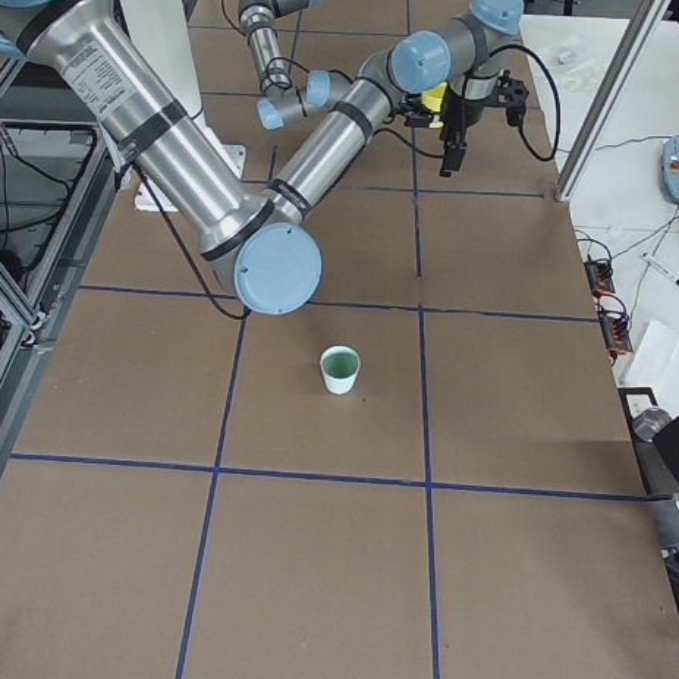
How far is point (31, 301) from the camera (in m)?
2.136
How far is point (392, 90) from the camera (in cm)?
86.3
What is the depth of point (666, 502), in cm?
105.0
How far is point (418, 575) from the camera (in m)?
0.916
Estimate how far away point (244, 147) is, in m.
1.551
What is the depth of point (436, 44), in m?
0.741
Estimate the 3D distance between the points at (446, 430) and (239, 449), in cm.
40.7
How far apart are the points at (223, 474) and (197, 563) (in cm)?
15.9
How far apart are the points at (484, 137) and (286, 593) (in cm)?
132.8
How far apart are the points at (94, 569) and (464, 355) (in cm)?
81.4
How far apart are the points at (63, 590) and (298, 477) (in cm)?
43.2
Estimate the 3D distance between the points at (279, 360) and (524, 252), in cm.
66.8
